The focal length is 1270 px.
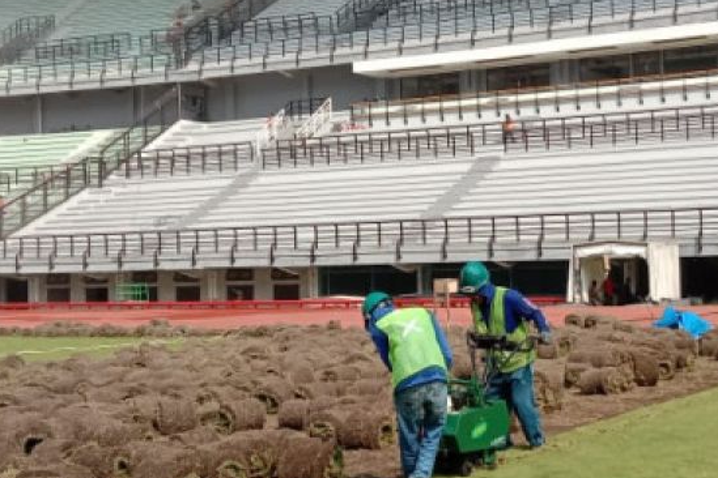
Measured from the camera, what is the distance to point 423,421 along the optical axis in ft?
30.3

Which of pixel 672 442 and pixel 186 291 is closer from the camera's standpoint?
pixel 672 442

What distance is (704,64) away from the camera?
155ft

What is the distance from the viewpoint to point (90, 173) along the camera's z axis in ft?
182

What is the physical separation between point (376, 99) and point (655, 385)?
40.5m

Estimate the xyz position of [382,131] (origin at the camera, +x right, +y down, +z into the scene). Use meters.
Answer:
(0.96, -4.26, 50.24)

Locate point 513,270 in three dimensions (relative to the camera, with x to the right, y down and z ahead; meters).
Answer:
(4.78, 0.99, 38.97)

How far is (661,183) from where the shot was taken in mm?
37859

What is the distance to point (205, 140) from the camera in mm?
55937

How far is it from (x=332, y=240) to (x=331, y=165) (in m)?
7.15

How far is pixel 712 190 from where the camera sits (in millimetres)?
36390

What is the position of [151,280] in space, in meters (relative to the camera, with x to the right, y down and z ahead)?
(-7.35, 1.47, 46.23)

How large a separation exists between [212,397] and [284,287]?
1190 inches

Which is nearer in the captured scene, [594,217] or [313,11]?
[594,217]

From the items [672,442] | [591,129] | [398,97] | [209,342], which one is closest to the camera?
[672,442]

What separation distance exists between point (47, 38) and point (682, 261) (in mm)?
42373

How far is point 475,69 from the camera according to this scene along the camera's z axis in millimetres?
51767

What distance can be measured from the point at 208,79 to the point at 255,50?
2.66 metres

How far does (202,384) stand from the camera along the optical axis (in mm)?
14042

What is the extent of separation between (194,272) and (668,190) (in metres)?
16.8

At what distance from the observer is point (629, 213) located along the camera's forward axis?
35.7 meters

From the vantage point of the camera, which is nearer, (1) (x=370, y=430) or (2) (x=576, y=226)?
(1) (x=370, y=430)

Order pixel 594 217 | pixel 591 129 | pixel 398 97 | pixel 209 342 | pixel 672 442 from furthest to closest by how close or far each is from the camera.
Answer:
pixel 398 97
pixel 591 129
pixel 594 217
pixel 209 342
pixel 672 442
